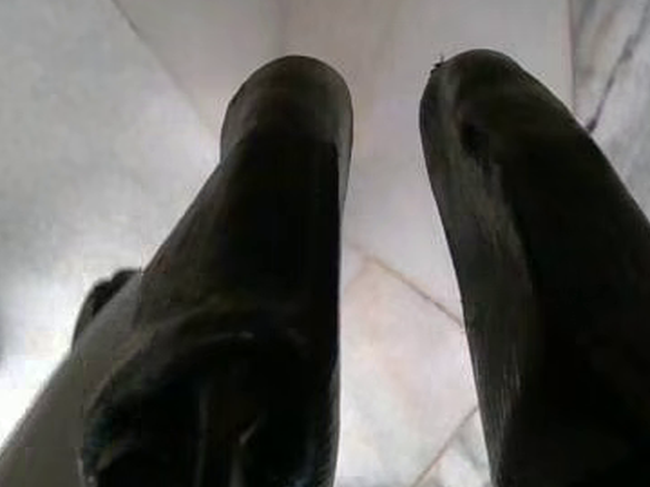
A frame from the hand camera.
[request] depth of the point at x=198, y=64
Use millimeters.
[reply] Relative to the camera, the point at x=198, y=64 sits at a depth of 612 mm.
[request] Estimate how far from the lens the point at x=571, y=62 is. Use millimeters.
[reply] Measured from the camera, the point at x=571, y=62 is 621 mm away.
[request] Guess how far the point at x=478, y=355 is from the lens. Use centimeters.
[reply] The point at x=478, y=355 lies at roughly 9.2 cm from the camera.
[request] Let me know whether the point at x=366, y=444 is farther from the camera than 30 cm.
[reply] Yes.
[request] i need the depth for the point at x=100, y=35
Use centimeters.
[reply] The distance between the lens and the point at x=100, y=35 is 61.0 cm.
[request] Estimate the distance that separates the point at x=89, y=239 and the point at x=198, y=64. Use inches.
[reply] A string stretched from the point at x=89, y=239 to the point at x=198, y=64 would measure 6.8 in.
